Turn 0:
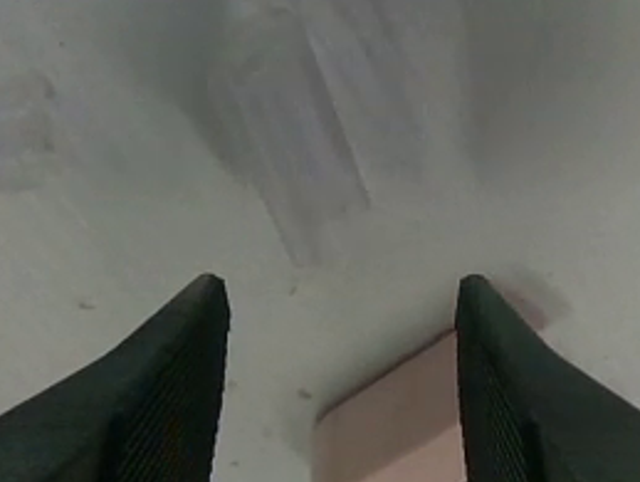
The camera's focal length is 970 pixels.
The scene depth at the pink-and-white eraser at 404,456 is 184 millimetres.
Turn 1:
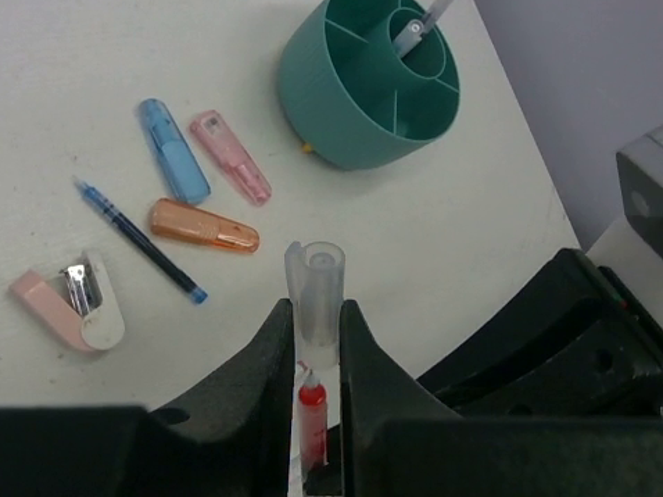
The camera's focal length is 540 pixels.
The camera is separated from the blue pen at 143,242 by 382 millimetres.
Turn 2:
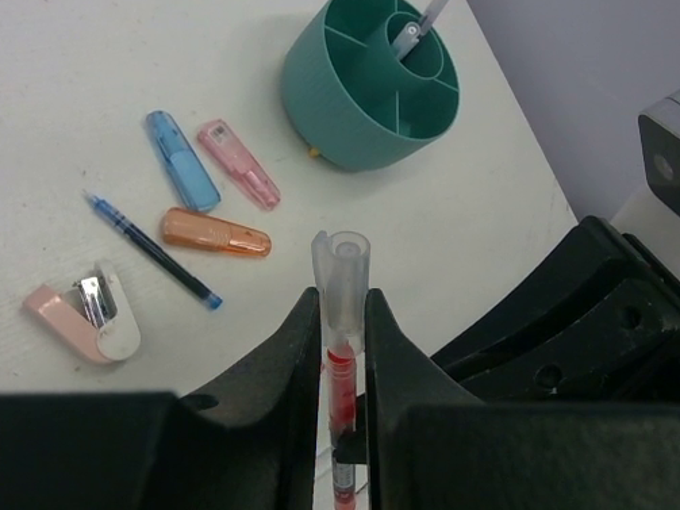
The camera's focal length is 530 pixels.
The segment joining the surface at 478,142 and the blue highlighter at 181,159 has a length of 373 millimetres.
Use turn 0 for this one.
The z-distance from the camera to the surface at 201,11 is 142 millimetres.
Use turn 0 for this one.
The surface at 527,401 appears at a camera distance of 96 millimetres.
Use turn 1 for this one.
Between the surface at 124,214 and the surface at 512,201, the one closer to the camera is the surface at 124,214.
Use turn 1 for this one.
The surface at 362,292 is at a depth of 490 millimetres.
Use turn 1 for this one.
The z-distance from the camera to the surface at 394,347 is 494 millimetres.
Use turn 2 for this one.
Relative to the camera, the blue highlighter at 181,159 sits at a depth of 404 millimetres.
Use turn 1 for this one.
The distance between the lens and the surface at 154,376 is 372 millimetres.
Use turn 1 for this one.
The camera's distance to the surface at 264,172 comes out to 461 millimetres.
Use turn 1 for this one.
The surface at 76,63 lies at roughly 393 millimetres from the camera.
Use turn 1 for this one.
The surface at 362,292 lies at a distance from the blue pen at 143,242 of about 198 millimetres.
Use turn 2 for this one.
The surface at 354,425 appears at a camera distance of 192 millimetres.
